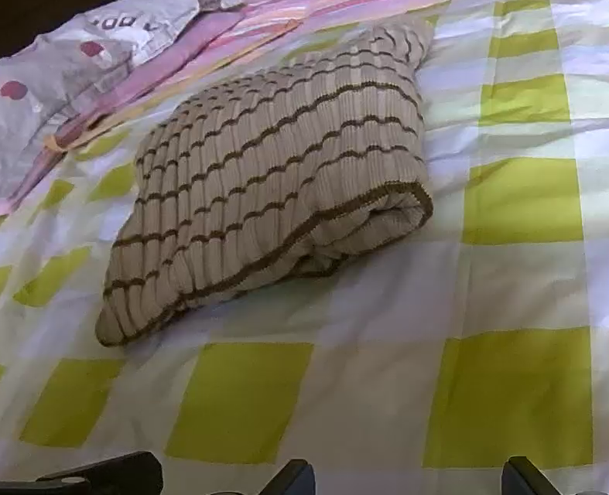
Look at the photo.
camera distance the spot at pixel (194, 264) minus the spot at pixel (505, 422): 0.100 m
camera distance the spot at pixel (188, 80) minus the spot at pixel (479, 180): 0.480 m
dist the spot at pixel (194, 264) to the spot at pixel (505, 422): 0.163 m
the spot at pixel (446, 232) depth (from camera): 0.265 m
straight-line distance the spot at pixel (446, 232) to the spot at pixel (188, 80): 0.596 m
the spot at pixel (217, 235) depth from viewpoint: 0.283 m
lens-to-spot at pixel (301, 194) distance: 0.258 m
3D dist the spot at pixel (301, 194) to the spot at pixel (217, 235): 0.051 m
